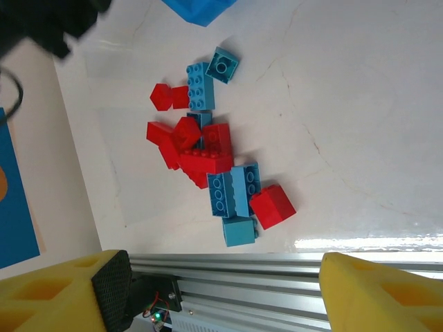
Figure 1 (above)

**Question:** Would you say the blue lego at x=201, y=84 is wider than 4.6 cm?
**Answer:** Nope

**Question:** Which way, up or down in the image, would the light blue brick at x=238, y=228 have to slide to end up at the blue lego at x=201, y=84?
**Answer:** Up

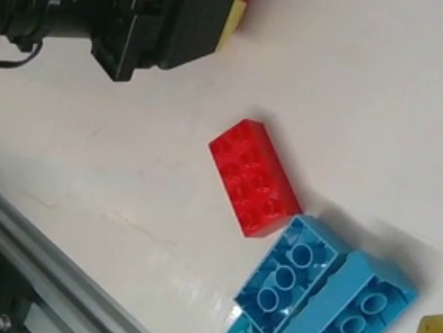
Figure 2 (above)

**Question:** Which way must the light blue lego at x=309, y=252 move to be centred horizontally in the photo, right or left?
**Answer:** Left

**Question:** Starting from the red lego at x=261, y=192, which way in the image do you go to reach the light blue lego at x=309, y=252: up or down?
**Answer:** Down

